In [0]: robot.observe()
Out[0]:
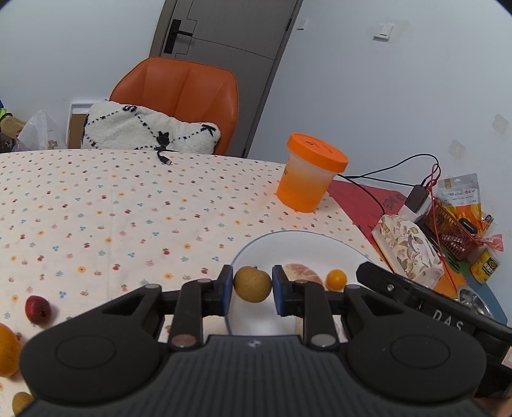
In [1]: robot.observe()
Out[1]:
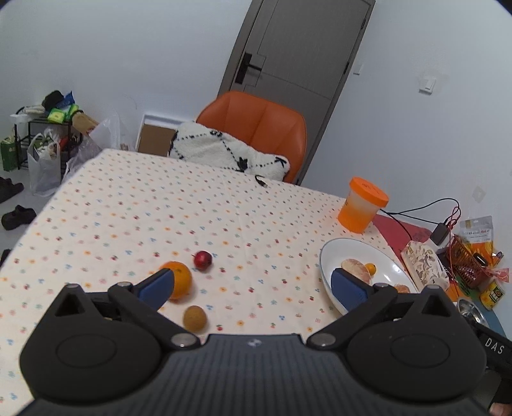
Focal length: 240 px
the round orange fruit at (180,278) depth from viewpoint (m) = 0.23
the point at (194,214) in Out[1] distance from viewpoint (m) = 0.38
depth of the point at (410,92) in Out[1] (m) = 0.97
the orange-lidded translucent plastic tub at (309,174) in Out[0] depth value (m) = 0.35
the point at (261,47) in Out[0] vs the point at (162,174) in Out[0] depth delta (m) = 1.00
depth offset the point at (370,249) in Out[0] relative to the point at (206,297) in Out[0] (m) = 0.24
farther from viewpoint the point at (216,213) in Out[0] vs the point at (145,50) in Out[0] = point at (145,50) in Out[0]
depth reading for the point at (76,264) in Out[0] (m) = 0.18
